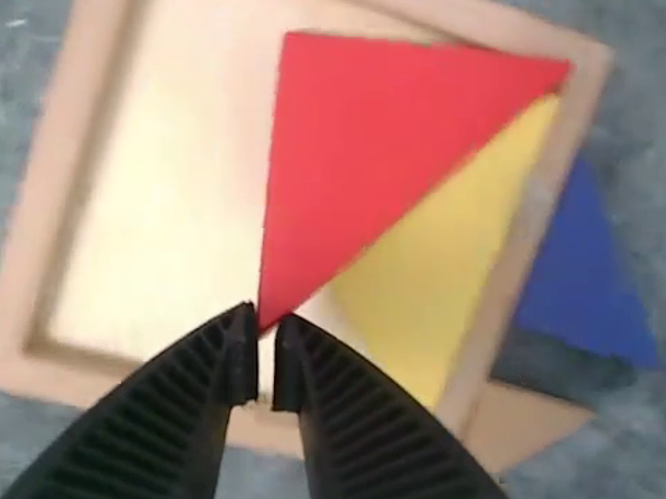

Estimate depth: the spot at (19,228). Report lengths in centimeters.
14.3
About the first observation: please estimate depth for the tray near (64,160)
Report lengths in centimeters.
14.1
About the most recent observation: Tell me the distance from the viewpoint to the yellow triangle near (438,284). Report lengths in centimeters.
16.0
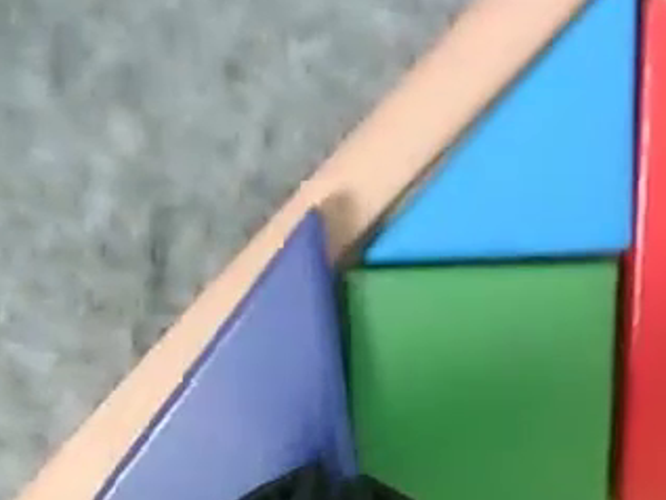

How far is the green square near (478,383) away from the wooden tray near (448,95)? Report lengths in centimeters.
3.7
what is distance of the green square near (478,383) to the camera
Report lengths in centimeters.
12.4
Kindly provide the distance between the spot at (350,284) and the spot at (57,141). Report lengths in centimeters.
4.4
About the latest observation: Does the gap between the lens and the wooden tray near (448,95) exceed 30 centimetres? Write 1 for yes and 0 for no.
0
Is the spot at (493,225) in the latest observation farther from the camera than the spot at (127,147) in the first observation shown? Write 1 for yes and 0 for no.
0
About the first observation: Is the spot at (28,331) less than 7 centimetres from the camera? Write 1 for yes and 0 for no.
0
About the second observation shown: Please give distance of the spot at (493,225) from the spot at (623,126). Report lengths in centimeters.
2.0
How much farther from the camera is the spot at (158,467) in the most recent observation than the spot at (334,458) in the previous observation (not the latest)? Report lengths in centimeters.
4.0
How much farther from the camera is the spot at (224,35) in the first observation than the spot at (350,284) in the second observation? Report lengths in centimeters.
2.0
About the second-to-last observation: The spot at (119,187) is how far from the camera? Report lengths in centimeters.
14.8
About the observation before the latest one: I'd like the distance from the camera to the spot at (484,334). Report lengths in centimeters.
16.5
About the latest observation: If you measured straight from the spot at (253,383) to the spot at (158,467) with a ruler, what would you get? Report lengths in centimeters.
1.9
